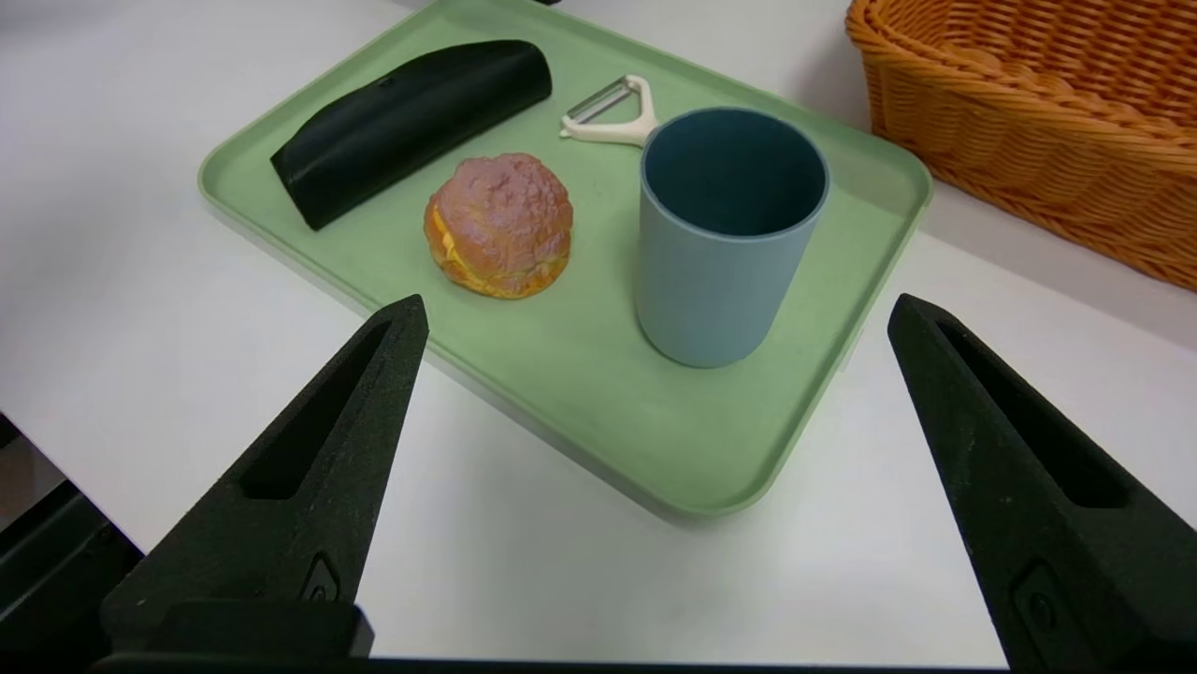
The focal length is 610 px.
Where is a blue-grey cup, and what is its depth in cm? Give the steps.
Pixel: (733, 169)
Opposite edges: (660, 351), (761, 113)
Size in the image = sqrt((761 - 660)^2 + (351 - 113)^2) = 259 px
True size ≈ 11.4 cm
Distance = focal length * true size / size in the image = 610 * 11.4 / 259 = 26.8 cm
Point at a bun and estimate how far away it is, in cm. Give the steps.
Pixel: (500, 212)
Opposite edges: (424, 226), (571, 226)
Size in the image = 571 - 424 = 147 px
True size ≈ 7.5 cm
Distance = focal length * true size / size in the image = 610 * 7.5 / 147 = 31.1 cm
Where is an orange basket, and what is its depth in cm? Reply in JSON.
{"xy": [1032, 92], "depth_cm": 28.2}
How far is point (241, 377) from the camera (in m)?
0.306
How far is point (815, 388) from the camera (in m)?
0.289
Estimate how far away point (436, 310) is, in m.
0.322
